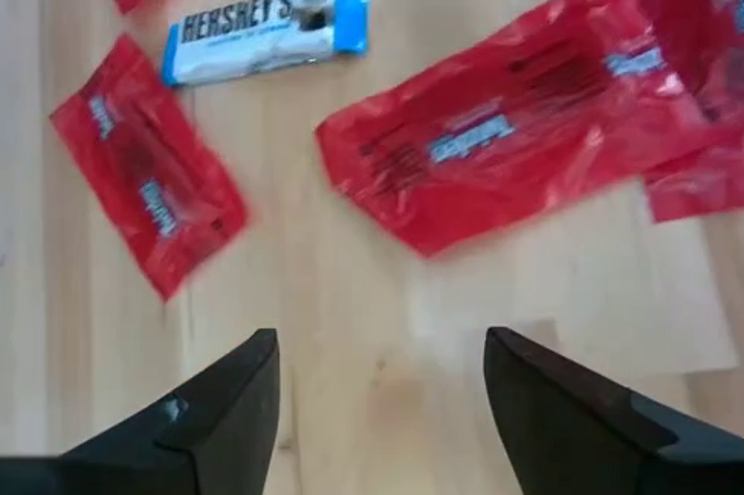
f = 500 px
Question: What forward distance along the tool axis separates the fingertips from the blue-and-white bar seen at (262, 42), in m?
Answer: roughly 0.111 metres

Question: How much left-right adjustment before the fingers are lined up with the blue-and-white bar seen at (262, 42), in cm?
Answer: 4.4 centimetres to the left

